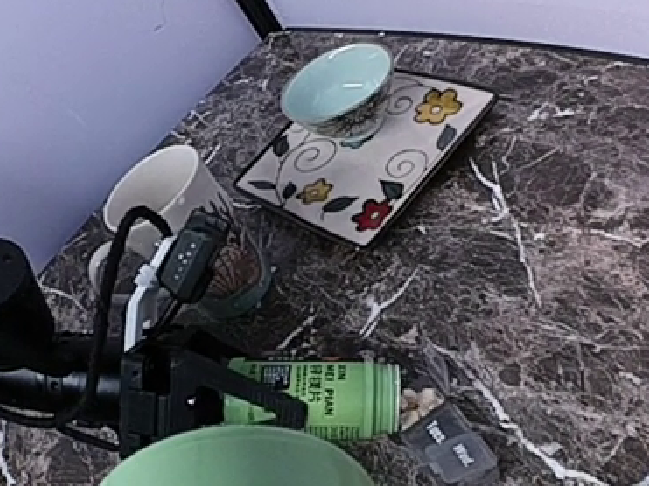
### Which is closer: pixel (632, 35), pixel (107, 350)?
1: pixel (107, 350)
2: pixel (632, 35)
1

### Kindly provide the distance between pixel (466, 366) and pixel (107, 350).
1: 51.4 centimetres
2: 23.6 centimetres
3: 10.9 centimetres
2

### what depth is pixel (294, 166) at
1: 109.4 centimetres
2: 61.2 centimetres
2

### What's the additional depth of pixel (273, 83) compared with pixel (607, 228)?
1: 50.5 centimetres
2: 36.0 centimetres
2

